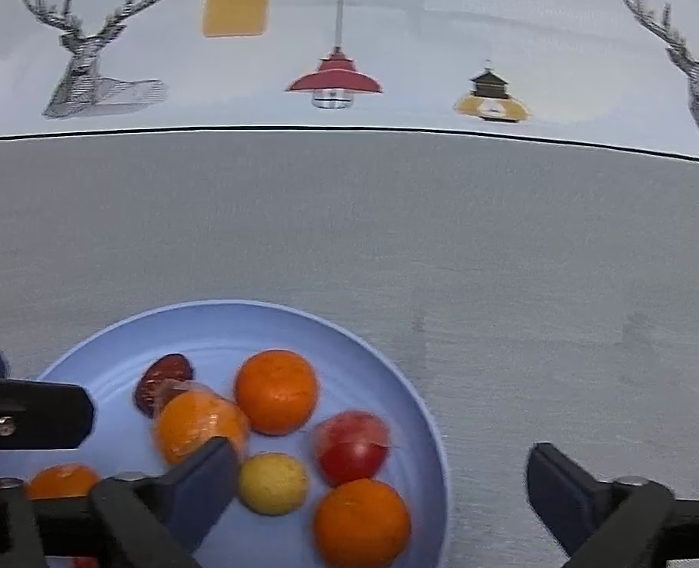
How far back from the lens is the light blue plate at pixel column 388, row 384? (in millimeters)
254

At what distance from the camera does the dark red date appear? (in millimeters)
261

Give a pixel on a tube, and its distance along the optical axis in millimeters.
not in view

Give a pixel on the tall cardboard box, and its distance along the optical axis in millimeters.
not in the image

